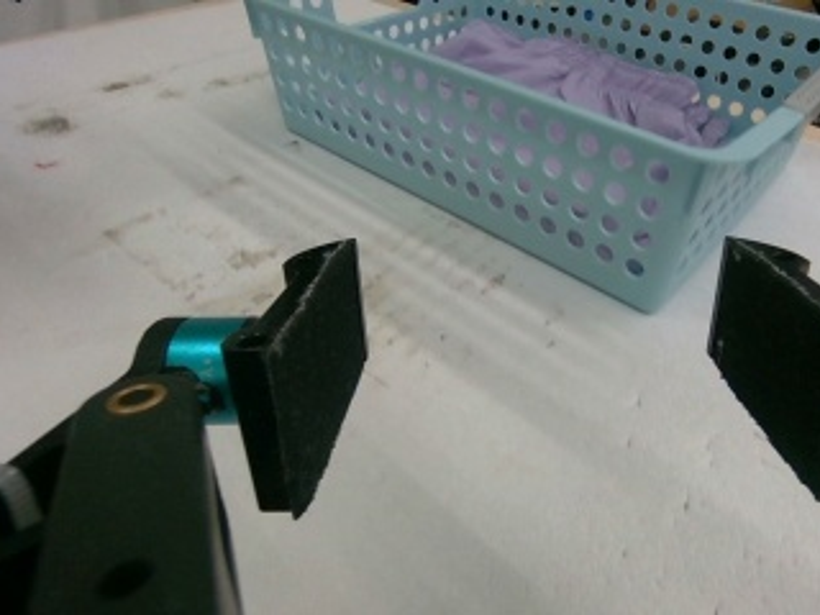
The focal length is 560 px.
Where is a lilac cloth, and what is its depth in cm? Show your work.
Position in the image: (644, 96)
Edge pixels: (460, 30), (725, 124)
Size in pixels = sqrt((725 - 460)**2 + (124 - 30)**2) = 281 px
Real size ~ 19.2 cm
Distance from the camera = focal length * real size / size in pixels = 560 * 19.2 / 281 = 38.3 cm
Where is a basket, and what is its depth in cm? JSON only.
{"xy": [616, 201], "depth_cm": 22.0}
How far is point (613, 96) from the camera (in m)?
0.353
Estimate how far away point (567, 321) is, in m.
0.241
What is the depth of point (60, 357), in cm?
21.5
